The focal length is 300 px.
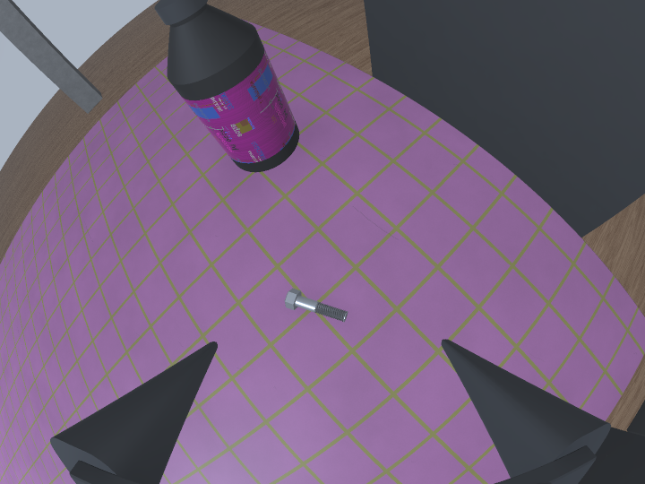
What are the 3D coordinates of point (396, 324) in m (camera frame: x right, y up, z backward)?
(0.049, -0.055, -0.191)

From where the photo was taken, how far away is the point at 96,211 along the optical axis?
290 millimetres

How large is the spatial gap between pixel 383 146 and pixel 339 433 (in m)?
0.22

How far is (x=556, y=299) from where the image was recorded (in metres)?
0.17

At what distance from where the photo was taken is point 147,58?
1.96 meters

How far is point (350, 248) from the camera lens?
214 millimetres

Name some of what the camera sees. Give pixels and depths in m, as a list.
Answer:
- bolt (313, 306): 0.196 m
- bottle (228, 83): 0.159 m

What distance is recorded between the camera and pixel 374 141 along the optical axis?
9.44 inches

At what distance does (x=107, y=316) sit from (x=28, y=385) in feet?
0.77

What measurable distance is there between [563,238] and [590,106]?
354 millimetres

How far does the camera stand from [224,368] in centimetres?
20.3

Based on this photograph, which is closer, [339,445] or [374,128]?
[339,445]

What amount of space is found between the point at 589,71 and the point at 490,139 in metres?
0.32

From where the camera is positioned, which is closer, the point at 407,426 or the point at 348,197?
the point at 407,426

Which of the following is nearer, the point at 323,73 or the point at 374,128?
the point at 374,128

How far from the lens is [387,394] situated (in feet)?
0.58

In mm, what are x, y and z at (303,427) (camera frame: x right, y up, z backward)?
(-13, -128, -180)

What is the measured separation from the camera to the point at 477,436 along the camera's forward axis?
15.4 cm
